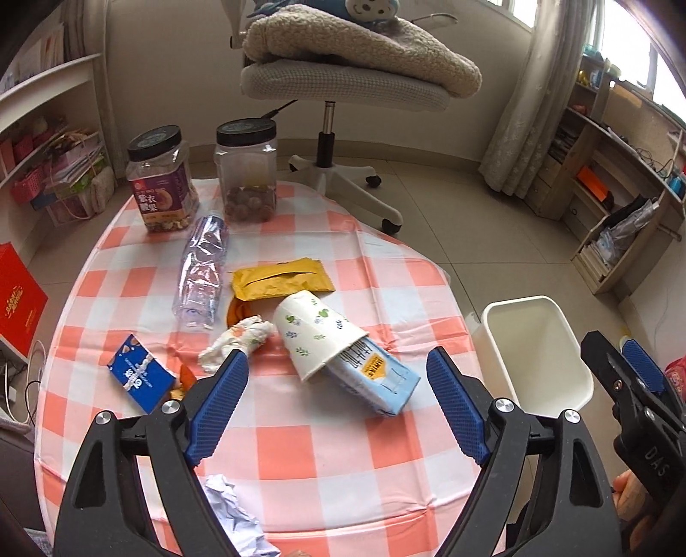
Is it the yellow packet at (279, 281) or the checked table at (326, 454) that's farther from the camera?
the yellow packet
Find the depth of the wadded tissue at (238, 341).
approx. 0.253 m
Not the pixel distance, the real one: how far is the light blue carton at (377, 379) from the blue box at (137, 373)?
approx. 0.260 m
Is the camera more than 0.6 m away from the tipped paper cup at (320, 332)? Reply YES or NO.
NO
